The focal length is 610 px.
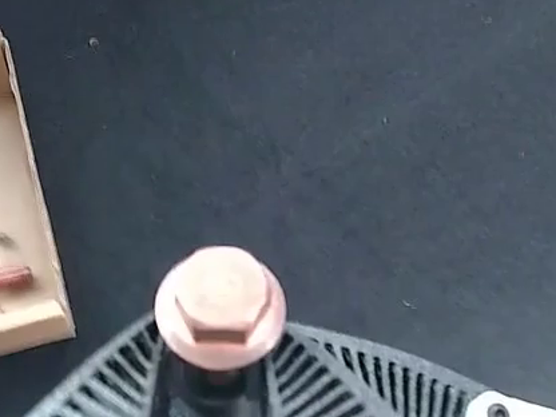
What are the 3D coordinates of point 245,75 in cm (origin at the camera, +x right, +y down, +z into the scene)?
(-1.9, -7.5, 34.8)

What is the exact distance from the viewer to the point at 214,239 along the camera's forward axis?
0.311m

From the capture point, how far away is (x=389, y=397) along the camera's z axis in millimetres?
118

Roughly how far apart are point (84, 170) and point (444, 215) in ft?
0.662

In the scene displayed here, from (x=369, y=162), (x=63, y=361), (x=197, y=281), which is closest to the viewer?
(x=197, y=281)

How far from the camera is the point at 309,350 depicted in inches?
4.19

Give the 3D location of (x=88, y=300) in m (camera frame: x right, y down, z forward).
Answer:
(-0.089, 0.043, 0.282)

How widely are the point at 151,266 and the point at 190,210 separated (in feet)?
0.118

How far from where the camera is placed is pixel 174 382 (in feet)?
0.366

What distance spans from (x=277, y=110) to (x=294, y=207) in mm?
58

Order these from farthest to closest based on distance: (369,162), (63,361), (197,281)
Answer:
(369,162)
(63,361)
(197,281)

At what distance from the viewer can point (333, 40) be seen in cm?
37.4

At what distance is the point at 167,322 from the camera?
0.103 m

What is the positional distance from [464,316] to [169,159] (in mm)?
183

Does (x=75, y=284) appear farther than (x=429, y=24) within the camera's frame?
No

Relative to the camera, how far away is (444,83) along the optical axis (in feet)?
1.273

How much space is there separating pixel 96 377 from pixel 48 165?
22.0 cm

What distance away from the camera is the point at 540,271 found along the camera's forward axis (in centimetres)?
36.3

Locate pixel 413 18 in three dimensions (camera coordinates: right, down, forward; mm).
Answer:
(87, -121, 397)

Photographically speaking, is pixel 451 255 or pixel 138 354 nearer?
pixel 138 354

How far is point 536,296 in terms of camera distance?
35.6cm

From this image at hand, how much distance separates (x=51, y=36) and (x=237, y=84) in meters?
0.100

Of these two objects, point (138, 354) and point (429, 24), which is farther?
point (429, 24)
